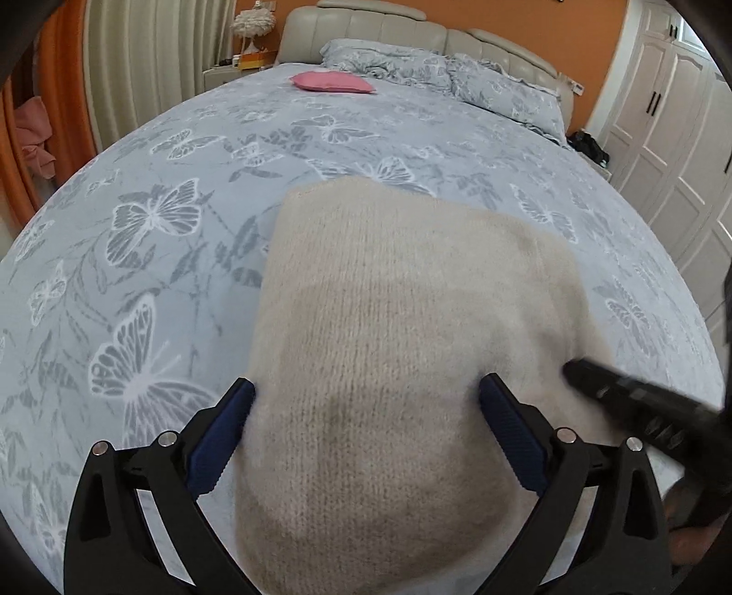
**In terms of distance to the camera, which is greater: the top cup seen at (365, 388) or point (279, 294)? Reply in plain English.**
I can't tell, because I don't see any top cup.

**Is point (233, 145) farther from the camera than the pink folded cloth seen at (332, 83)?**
no

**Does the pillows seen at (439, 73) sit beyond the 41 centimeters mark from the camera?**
yes

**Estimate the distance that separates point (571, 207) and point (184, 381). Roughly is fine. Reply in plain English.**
The real-world distance between point (571, 207) and point (184, 381) is approximately 64 centimeters.

